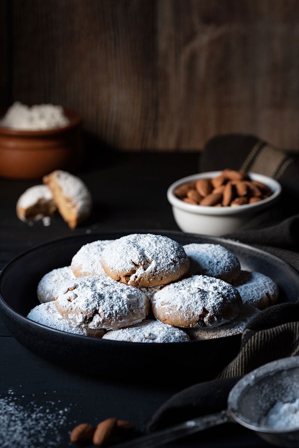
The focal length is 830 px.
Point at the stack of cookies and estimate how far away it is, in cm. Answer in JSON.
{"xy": [153, 291], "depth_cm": 54.2}
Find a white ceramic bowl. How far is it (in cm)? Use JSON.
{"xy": [217, 214], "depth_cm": 71.4}
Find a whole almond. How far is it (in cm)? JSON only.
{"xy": [104, 431], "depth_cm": 46.6}
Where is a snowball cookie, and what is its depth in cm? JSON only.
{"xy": [101, 302], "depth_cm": 51.0}
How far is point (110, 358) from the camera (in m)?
0.495
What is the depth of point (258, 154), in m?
0.859
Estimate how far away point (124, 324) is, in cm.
51.2
